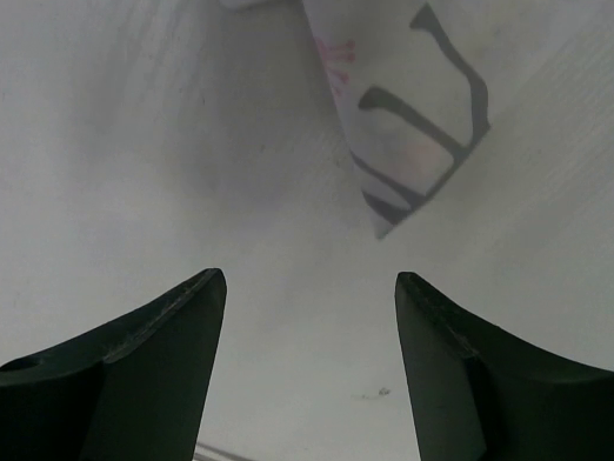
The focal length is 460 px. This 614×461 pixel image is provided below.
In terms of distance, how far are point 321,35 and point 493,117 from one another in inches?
2.46

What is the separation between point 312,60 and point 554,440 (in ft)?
0.38

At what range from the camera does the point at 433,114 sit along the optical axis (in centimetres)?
14.8

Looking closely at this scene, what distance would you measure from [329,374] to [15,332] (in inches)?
6.15

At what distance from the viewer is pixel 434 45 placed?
13.3 cm

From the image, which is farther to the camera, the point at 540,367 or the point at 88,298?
the point at 88,298

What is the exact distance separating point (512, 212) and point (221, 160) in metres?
0.11

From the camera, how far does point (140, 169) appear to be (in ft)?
0.54

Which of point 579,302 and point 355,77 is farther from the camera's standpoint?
point 579,302

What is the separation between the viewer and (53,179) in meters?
0.17

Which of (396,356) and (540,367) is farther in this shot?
(396,356)

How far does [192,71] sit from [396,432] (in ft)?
0.83

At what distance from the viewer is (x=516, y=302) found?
0.689 feet

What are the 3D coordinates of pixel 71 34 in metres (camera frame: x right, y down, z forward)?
(-0.067, -0.056, 0.133)

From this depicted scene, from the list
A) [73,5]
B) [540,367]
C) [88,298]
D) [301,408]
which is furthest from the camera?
[301,408]

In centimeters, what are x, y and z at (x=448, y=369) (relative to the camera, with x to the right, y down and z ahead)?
(2.8, 2.7, 8.9)

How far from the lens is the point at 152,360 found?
9.2cm

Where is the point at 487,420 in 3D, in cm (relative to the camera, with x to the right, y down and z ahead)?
(2.7, 2.9, 6.8)

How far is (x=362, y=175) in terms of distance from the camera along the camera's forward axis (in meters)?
0.16

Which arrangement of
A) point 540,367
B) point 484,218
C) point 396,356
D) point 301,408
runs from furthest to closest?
point 301,408
point 396,356
point 484,218
point 540,367

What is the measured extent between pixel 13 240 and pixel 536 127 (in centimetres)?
20.0

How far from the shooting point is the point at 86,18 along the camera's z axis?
0.426 feet

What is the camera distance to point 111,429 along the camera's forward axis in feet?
0.24
